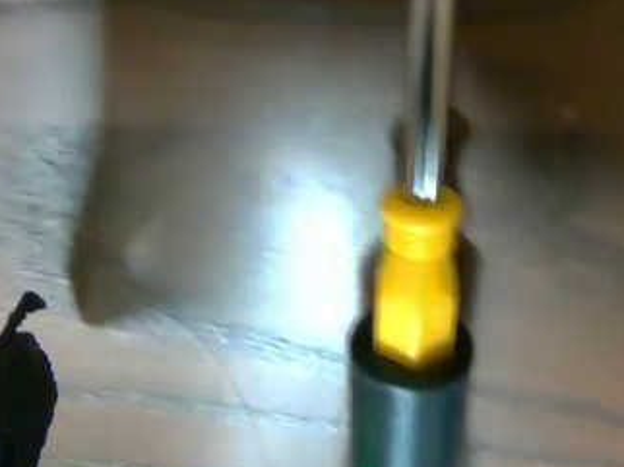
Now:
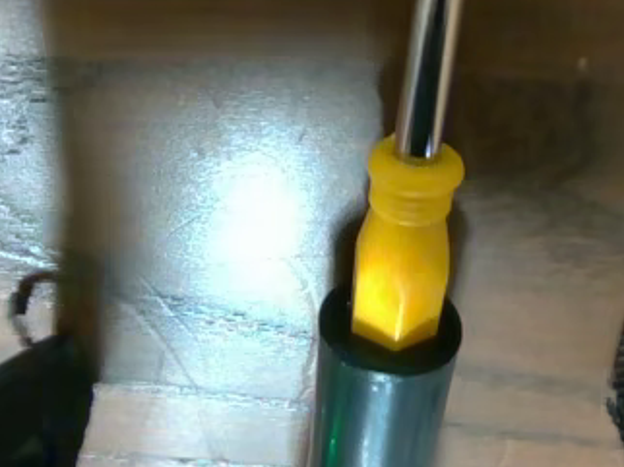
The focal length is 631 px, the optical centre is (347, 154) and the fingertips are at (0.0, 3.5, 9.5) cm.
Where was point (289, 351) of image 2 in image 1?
[328, 374]
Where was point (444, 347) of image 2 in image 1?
[459, 366]
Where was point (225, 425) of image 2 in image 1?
[275, 444]
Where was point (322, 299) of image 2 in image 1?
[354, 326]
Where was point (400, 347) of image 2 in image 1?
[418, 367]
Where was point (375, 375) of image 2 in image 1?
[395, 390]
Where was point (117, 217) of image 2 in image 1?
[178, 258]
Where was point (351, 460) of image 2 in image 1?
out of view
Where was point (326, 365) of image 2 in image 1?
[356, 384]
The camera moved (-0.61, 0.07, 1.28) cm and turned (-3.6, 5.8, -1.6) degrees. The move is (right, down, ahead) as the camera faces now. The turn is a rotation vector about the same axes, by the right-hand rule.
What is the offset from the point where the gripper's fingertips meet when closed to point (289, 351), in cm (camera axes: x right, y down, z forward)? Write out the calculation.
Match in image 1: (328, 374)
Lens distortion: small
Corrected for the turn = (328, 374) rotated by (3.6, -5.8, 1.6) degrees = (259, 331)
Shift in x = 259 - 289 = -30 px
Pixels from centre = 259 - 347 = -88 px
Depth = (focal length * move right - pixels from centre * move ahead) / shift = (631 * (-0.61) - (-88) * 1.28) / (-30) = (-384.91 - (-112.64)) / (-30) = -272.27 / (-30) = 9.1 cm
Right of the camera = (x - centre x) * depth / focal length = (289 - 347) * 9.1 / 631 = -0.8 cm
Down from the camera = (y - centre y) * depth / focal length = (351 - 154) * 9.1 / 631 = 2.8 cm
Offset = (right, down, depth) - fingertips = (-0.8, 2.8, 9.1) - (0.0, 3.5, 9.5) = (-0.8, -0.7, -0.4) cm
Would the fingertips close on that exact spot? yes
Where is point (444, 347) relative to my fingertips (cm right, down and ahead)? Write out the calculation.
Match in image 1: (459, 366)
Lens distortion: small
Corrected for the turn = (459, 366) rotated by (3.6, -5.8, 1.6) degrees = (387, 323)
Shift in x = 387 - 444 = -57 px
Pixels from centre = 387 - 347 = 40 px
Depth = (focal length * move right - pixels from centre * move ahead) / shift = (631 * (-0.61) - 40 * 1.28) / (-57) = (-384.91 - 51.2) / (-57) = -436.11 / (-57) = 7.7 cm
Right of the camera = (x - centre x) * depth / focal length = (444 - 347) * 7.7 / 631 = 1.2 cm
Down from the camera = (y - centre y) * depth / focal length = (347 - 154) * 7.7 / 631 = 2.4 cm
Offset = (right, down, depth) - fingertips = (1.2, 2.4, 7.7) - (0.0, 3.5, 9.5) = (1.2, -1.1, -1.8) cm
Would the fingertips close on that exact spot? maybe
